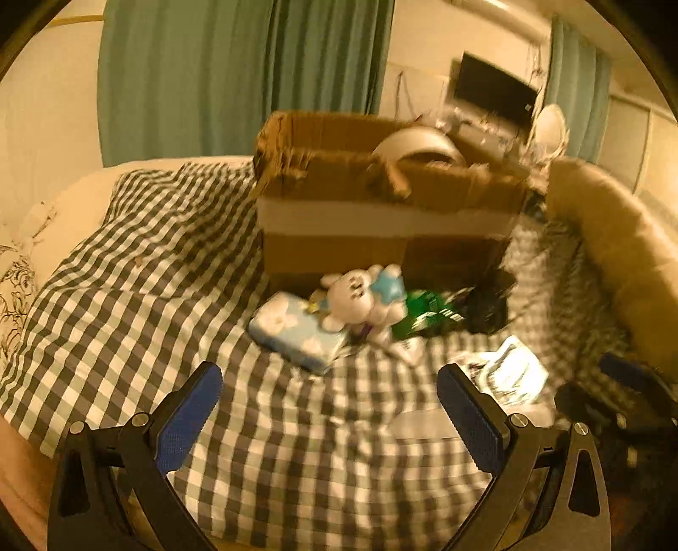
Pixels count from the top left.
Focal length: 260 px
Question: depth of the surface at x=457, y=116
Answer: About 151.2 cm.

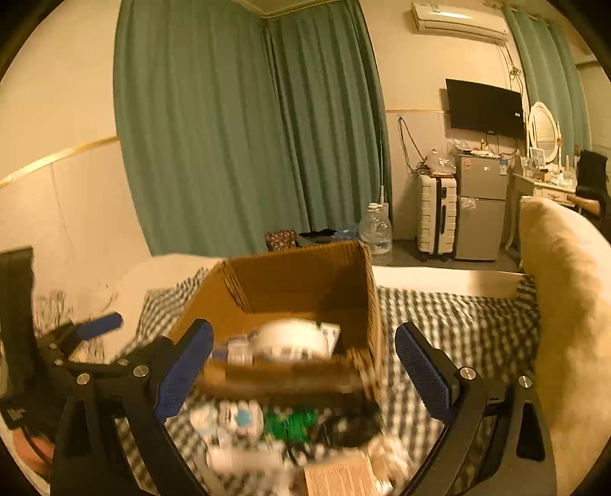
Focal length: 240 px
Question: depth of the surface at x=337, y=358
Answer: About 20.5 cm.

